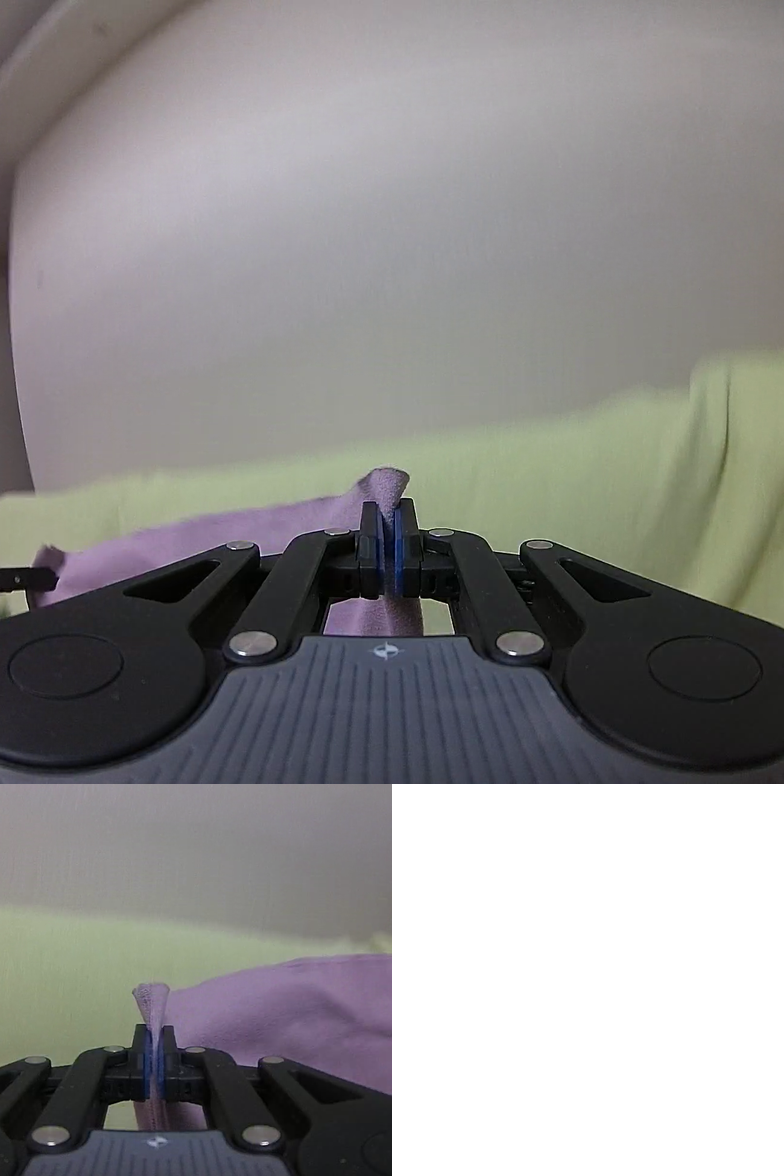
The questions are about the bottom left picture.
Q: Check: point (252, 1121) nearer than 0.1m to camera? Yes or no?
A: yes
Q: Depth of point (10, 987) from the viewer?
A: 0.434m
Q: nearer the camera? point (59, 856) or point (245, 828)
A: point (59, 856)
